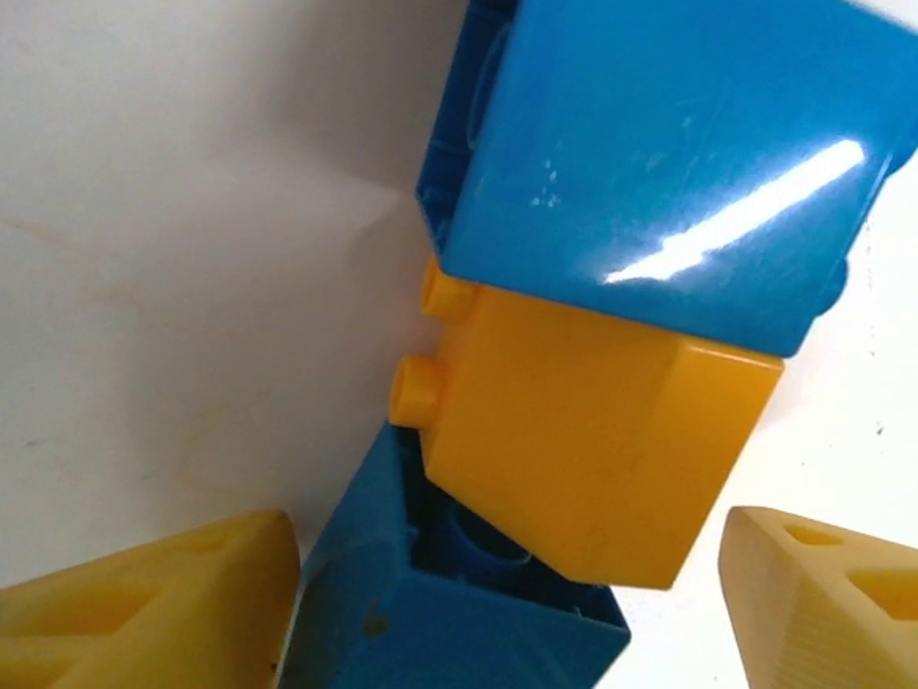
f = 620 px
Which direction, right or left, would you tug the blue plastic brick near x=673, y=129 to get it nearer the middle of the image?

Left

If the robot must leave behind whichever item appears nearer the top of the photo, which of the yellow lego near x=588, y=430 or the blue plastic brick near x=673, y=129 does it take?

The yellow lego

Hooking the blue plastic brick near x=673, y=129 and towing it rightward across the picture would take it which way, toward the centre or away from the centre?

Away from the centre

